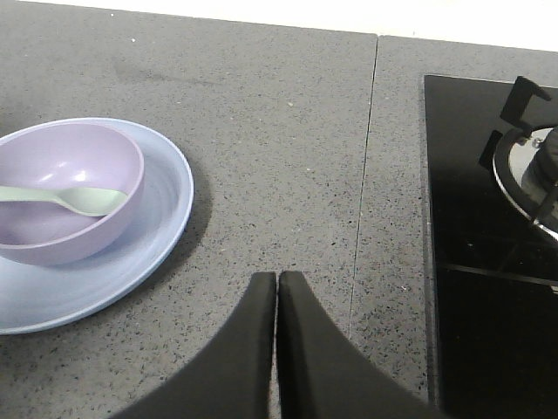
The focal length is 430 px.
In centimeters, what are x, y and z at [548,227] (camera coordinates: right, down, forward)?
(22.7, 2.6, 36.5)

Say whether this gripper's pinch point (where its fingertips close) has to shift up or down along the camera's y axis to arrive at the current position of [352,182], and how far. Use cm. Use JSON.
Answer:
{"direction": "up", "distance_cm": 4.3}

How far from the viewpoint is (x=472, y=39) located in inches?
23.61

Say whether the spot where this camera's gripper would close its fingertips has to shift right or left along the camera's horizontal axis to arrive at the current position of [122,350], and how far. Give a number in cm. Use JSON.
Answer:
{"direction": "left", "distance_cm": 10.7}

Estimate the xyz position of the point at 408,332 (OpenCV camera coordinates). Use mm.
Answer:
(92, 97, 308)

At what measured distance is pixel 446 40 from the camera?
61.0 centimetres

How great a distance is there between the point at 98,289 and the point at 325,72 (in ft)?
1.25

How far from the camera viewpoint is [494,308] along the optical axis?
31.6 cm

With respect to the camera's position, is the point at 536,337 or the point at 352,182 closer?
the point at 536,337

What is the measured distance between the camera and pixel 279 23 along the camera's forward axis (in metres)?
0.65

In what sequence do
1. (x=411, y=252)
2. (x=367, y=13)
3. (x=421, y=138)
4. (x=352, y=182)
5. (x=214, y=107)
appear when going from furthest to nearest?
1. (x=367, y=13)
2. (x=214, y=107)
3. (x=421, y=138)
4. (x=352, y=182)
5. (x=411, y=252)

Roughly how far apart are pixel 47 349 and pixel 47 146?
0.18m

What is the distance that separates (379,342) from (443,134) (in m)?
0.26

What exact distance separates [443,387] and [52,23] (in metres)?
0.72

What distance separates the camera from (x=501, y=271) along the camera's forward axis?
1.108 ft

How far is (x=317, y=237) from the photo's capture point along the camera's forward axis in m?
0.37

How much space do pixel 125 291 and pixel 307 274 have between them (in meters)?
0.14

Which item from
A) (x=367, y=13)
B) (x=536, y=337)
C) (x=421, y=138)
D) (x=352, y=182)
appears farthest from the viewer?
(x=367, y=13)

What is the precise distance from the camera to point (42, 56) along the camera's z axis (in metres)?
0.59

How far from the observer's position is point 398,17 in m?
0.60

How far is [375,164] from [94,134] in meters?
0.27

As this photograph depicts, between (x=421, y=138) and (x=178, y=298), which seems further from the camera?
(x=421, y=138)

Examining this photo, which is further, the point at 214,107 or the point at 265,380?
the point at 214,107

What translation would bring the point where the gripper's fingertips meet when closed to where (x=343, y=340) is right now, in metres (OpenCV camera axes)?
(0.012, -0.003, -0.038)

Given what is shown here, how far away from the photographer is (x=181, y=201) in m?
0.37

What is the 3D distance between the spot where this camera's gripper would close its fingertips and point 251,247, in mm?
240

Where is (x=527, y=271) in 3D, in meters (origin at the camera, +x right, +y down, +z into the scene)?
(0.194, 0.059, 0.338)
